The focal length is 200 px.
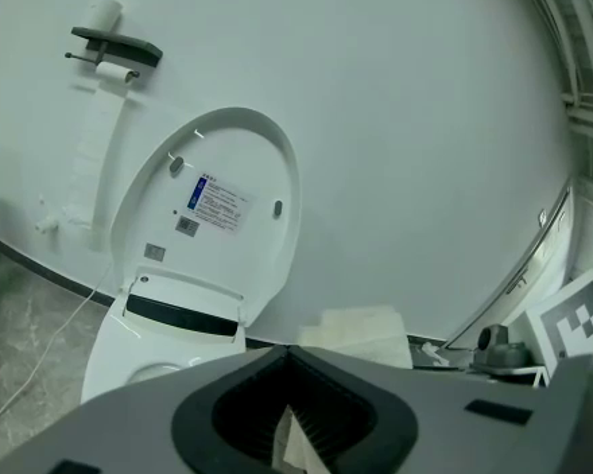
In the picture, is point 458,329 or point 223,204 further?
point 458,329

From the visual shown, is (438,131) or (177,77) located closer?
(177,77)

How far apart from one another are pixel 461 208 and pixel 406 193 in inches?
15.17

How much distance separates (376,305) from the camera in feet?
3.368

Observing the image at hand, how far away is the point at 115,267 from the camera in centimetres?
36.6

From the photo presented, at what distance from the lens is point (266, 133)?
0.448 meters

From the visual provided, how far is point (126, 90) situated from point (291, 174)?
1.660 feet

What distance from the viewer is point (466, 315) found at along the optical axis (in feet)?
4.727

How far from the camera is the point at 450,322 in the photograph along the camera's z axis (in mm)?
1404

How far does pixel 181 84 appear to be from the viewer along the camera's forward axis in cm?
44.6

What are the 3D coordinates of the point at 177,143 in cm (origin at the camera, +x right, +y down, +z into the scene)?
(-24.9, -20.3, 37.2)

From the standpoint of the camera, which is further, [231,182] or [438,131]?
[438,131]

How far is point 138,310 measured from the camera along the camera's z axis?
1.277ft

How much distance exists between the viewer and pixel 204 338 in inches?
18.13

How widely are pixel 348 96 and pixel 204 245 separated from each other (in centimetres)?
60.6

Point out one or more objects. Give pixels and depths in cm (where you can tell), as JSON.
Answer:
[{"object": "cloth", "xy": [364, 333]}, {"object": "lid", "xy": [210, 208], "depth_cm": 45.6}]

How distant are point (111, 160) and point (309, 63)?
66.9 cm

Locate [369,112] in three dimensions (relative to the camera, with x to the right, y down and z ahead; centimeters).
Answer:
(24.0, -40.3, 59.1)
